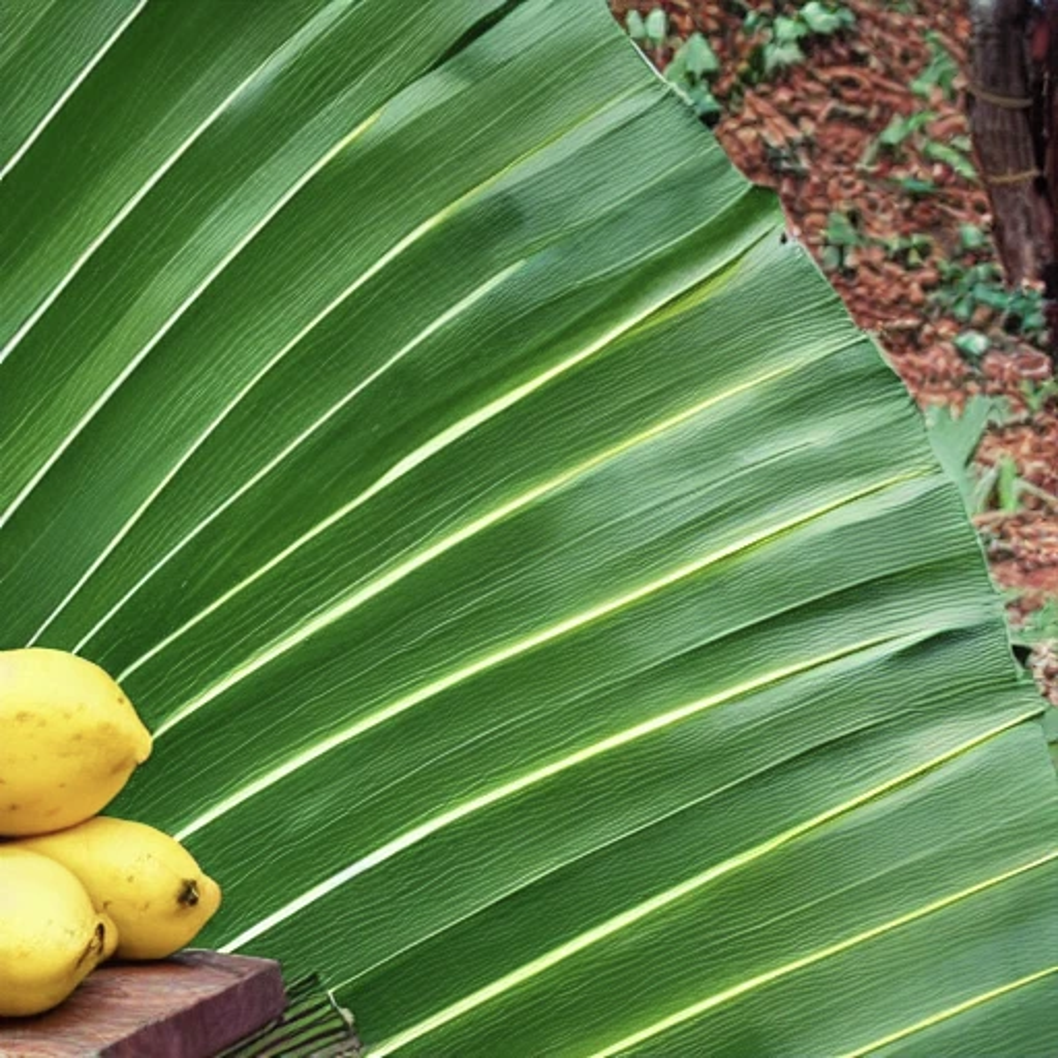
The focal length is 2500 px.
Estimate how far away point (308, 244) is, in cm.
136.2
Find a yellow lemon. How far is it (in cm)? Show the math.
Position in the image: (135, 883)
Endpoints: (58, 831), (201, 926)
Size in the image = √((201 - 58)² + (926 - 831)²) = 172 px
Actual size ≈ 7.5 cm
Depth = focal length × actual size / size in the image = 2500 × 7.5 / 172 = 109.0 cm
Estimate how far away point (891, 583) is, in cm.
139.3
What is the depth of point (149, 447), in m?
1.365
